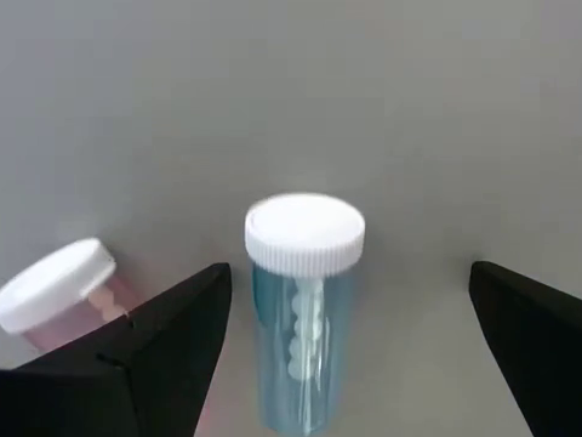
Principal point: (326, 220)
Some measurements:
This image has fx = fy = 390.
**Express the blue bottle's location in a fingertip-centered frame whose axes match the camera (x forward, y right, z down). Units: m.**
(-0.021, -0.015, -0.016)

